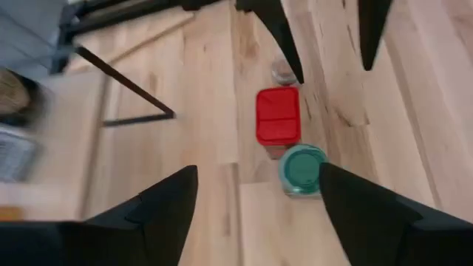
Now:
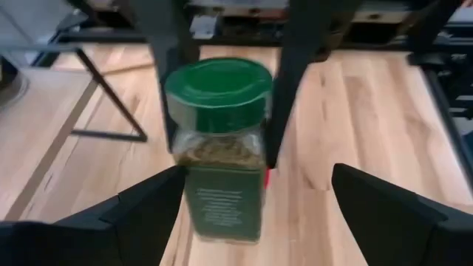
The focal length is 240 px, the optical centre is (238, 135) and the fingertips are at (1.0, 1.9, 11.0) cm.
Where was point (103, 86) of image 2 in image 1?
[114, 77]
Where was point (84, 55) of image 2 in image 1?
[88, 52]
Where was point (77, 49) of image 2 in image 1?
[81, 49]
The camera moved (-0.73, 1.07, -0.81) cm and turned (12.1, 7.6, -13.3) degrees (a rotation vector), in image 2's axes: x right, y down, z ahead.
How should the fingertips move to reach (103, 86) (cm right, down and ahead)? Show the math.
Match in image 1: (114, 77)
Lens distortion: small, but the parallax is too slight for a reliable depth
Depth by eye: about 27.1 cm
Right of the camera: about -15.4 cm
Down from the camera: about -5.6 cm
From the fingertips = (right, down, depth) - fingertips = (-15.4, -5.6, 27.1) - (1.0, 1.9, 11.0) = (-16.4, -7.5, 16.1) cm
Between the fingers? no
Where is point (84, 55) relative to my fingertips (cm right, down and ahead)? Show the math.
Match in image 1: (88, 52)
Lens distortion: small
Without the rotation = (88, 52) rotated by (-12.1, -7.6, 13.3) degrees = (71, 64)
Disparity in x = 71 - 84 = -13 px
Pixels from centre = 71 - 238 = -167 px
Depth = (focal length * move right - pixels from centre * move ahead) / disparity = (240 * (-0.73) - (-167) * (-0.81)) / (-13) = (-175.2 - 135.27) / (-13) = -310.47 / (-13) = 23.9 cm
Right of the camera = (x - centre x) * depth / focal length = (84 - 238) * 23.9 / 240 = -15.3 cm
Down from the camera = (y - centre y) * depth / focal length = (55 - 135) * 23.9 / 240 = -8.0 cm
From the fingertips = (right, down, depth) - fingertips = (-15.3, -8.0, 23.9) - (1.0, 1.9, 11.0) = (-16.3, -9.9, 12.9) cm
Between the fingers? no
